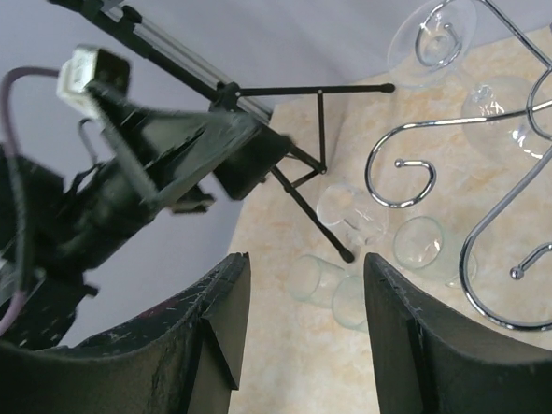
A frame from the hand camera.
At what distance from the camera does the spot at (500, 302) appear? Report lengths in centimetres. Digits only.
47.4
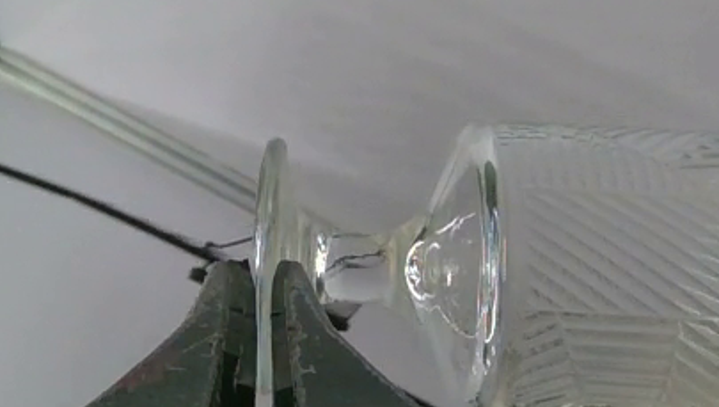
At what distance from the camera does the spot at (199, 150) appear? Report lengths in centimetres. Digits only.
96.2
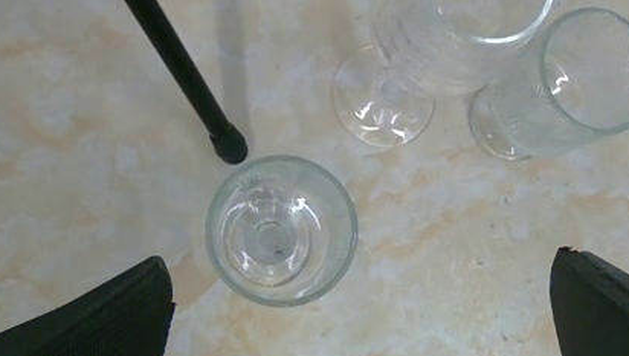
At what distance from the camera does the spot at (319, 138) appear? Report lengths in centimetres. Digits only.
42.1
